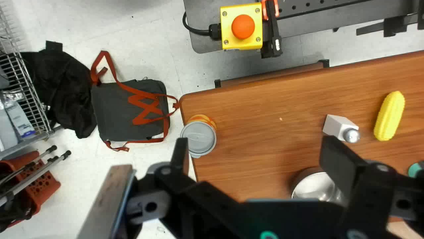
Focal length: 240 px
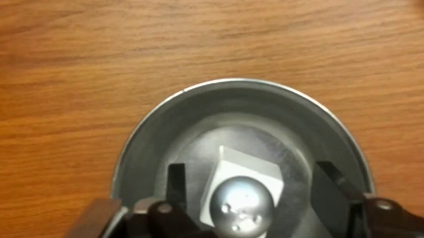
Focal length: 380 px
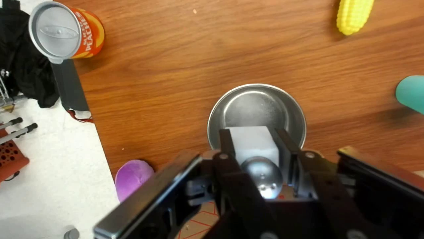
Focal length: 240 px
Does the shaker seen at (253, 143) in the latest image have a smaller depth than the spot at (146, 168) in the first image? yes
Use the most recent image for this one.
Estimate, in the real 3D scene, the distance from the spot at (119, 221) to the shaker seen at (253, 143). 0.09 m
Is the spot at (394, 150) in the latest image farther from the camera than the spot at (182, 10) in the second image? yes
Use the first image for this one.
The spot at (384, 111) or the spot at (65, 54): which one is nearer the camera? the spot at (384, 111)
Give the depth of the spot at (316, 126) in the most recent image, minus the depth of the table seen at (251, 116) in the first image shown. -0.14 m
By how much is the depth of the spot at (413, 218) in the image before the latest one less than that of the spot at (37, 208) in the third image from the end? 1.14 m
